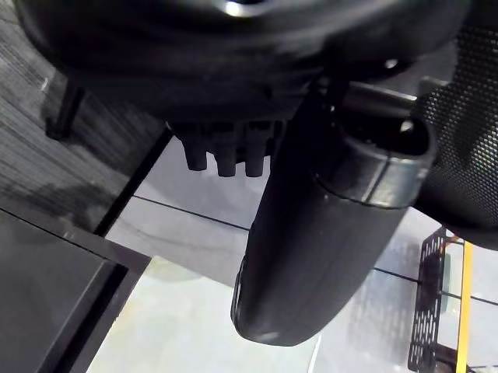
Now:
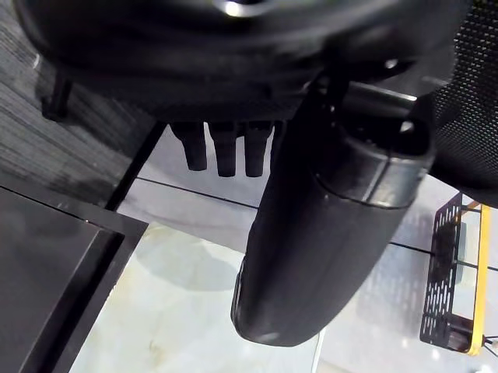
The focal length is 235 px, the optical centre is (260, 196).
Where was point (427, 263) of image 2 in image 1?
[414, 291]
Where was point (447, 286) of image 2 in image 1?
[433, 316]
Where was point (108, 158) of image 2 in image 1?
[106, 177]
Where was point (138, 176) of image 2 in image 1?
[135, 194]
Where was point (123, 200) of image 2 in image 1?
[117, 218]
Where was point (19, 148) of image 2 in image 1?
[19, 166]
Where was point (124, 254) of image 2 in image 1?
[127, 285]
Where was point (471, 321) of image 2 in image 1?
[456, 351]
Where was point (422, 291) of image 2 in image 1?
[410, 320]
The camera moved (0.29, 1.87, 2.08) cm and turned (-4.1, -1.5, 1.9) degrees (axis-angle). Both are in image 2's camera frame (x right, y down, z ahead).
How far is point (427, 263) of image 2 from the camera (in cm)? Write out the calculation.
Match in image 1: (414, 291)
Lens distortion: small
Without the rotation = (414, 291) rotated by (4.1, 1.5, -1.9) degrees = (422, 268)
Parallax in x = 422 - 427 = -5 px, too small to triangulate
Depth ≈ 55.1 cm
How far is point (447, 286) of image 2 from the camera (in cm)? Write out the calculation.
Match in image 1: (433, 316)
Lens distortion: small
Without the rotation = (433, 316) rotated by (4.1, 1.5, -1.9) degrees = (440, 292)
Parallax in x = 440 - 447 = -7 px, too small to triangulate
Depth ≈ 44.3 cm
